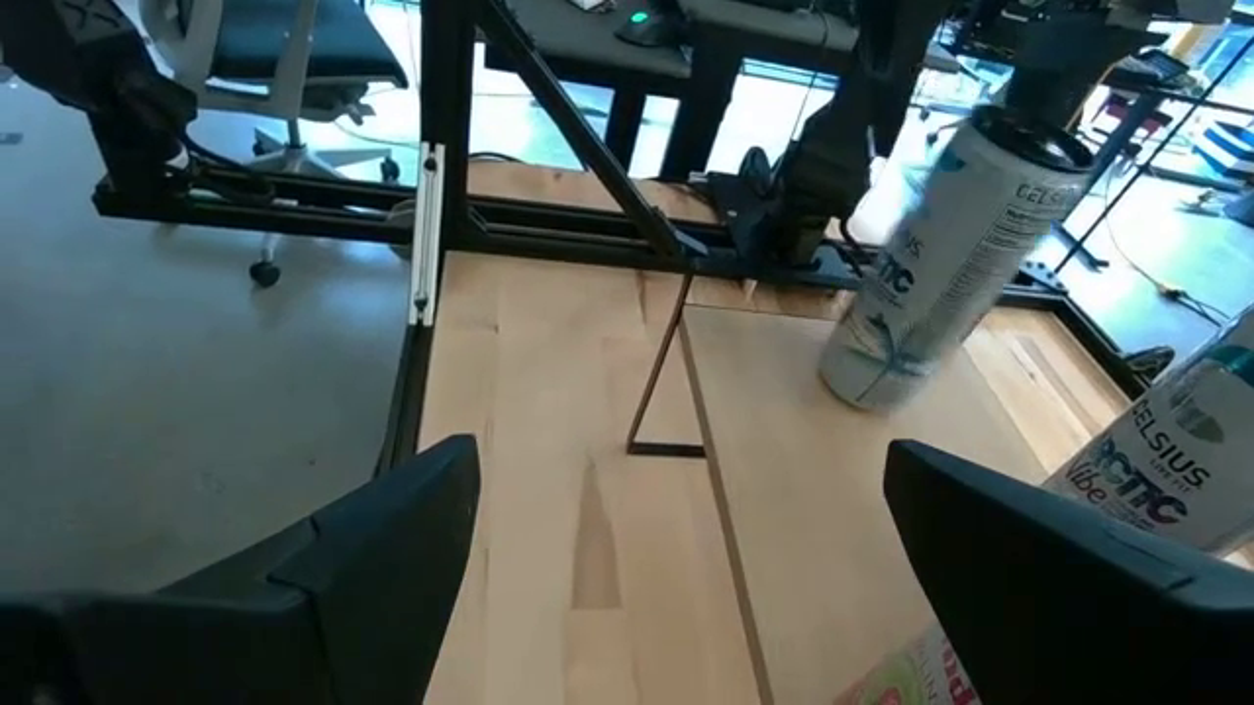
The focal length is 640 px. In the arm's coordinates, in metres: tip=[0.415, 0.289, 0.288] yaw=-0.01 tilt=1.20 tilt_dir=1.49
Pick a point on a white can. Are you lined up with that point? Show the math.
White can: pixel (939, 243)
Where the gripper would land if it went straight down: below the picture
Gap right in the picture ≈ 0.139 m
Gap up in the picture ≈ 0.183 m
Picture right, in the arm's axes = (cos(yaw), sin(yaw)) = (cos(-0.01), sin(-0.01)) = (1.000, -0.010)
Picture up, in the arm's axes = (-sin(yaw), cos(yaw)) = (0.010, 1.000)
Move = gap right * picture right + gap up * picture up = 0.139 * (1.000, -0.010) + 0.183 * (0.010, 1.000) = (0.141, 0.182) m
New position = tip + move = (0.415, 0.289) + (0.141, 0.182) = (0.556, 0.471) m
Length of the move = sqrt(0.141^2 + 0.182^2) = 0.230 m
Lined up (within 0.02 m)? 0.230 >= 0.02, so no
